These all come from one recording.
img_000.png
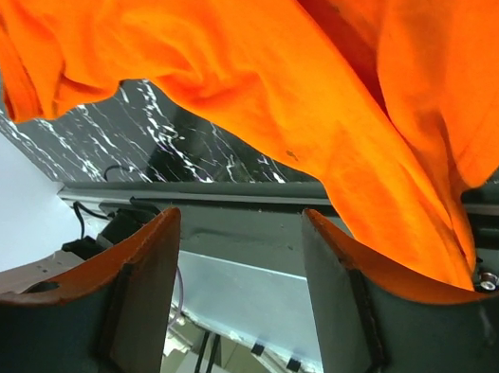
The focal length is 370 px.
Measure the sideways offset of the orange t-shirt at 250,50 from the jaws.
0.6 cm right
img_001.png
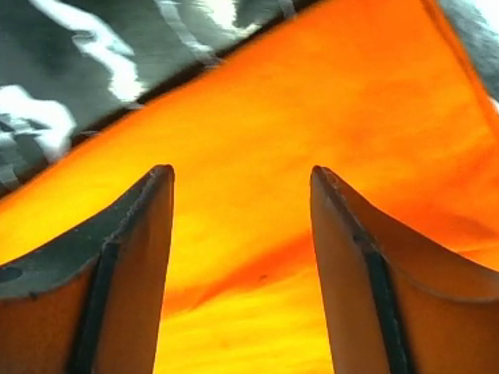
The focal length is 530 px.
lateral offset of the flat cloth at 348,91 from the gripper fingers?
3.7 cm right
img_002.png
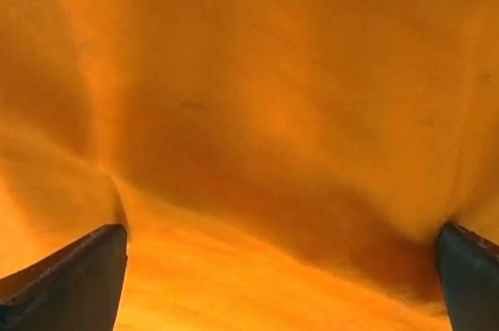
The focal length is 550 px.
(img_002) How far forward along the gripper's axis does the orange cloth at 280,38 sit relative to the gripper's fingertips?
1.5 cm
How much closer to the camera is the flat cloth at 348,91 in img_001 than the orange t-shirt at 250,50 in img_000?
6.1 cm
